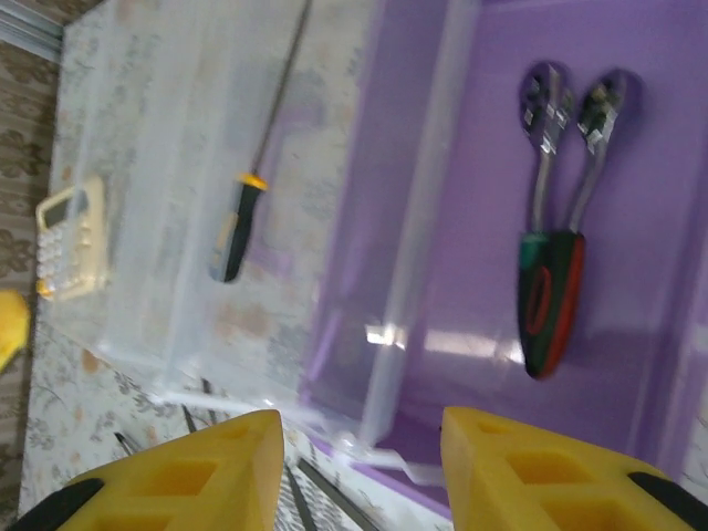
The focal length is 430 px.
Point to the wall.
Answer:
[383, 364]

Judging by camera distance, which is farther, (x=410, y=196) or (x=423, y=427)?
(x=410, y=196)

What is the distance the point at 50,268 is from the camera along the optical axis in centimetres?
49.3

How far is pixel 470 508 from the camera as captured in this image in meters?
0.07

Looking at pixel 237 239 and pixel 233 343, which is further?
pixel 233 343

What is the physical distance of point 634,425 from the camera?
0.20 meters

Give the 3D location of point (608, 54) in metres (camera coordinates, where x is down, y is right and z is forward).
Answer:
(-0.108, 0.129, 0.219)

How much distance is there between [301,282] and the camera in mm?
317

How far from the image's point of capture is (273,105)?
35.0 cm

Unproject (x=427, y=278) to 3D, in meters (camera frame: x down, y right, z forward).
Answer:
(0.008, 0.043, 0.263)

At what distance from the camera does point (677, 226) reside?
197 mm

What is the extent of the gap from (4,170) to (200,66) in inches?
15.43

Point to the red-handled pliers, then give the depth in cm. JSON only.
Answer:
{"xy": [550, 298], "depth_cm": 19.3}

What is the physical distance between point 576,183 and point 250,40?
11.76 inches

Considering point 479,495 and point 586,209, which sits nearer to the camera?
point 479,495

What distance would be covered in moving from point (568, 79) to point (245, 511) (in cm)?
24.8

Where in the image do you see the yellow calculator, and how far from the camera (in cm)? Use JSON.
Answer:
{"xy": [69, 239], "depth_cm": 47.2}

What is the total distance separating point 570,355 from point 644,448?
0.05 m

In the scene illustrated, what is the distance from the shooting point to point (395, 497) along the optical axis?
0.26 m

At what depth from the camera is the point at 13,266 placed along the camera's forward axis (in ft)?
1.97
